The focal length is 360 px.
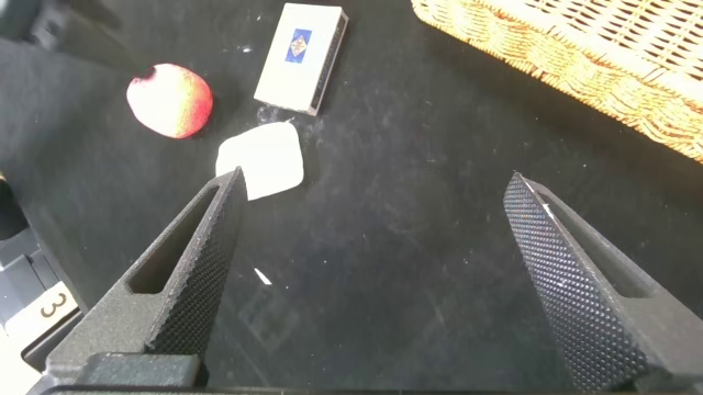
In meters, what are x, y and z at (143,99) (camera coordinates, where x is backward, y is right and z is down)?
(-0.333, -0.193, -0.096)

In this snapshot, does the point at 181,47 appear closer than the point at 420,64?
No

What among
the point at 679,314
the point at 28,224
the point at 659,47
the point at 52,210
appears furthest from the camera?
the point at 28,224

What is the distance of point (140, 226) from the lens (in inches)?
15.69

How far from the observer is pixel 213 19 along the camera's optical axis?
400 mm

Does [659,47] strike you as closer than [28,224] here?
Yes

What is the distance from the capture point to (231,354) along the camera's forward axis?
33.2cm

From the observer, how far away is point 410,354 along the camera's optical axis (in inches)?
10.62

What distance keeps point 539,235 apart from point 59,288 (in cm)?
59.8

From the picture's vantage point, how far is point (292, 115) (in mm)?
341

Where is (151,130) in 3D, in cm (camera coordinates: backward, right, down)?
(-41.4, -23.1, -8.3)

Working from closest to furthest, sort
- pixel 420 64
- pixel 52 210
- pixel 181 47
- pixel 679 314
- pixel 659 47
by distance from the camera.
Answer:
pixel 679 314, pixel 659 47, pixel 420 64, pixel 181 47, pixel 52 210

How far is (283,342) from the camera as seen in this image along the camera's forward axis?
0.313 metres

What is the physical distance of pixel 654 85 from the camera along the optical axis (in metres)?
0.183

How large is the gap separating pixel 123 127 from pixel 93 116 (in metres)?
0.063

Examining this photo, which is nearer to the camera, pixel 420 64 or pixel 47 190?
pixel 420 64

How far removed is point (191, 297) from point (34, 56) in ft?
2.191

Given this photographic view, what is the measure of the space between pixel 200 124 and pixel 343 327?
0.807 feet

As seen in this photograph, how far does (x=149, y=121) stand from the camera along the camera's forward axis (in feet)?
1.131

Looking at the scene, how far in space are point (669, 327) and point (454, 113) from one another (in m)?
0.239

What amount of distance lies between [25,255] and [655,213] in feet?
2.403

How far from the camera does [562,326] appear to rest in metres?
0.083

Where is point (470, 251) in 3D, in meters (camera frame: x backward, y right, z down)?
(-0.264, 0.090, 0.038)
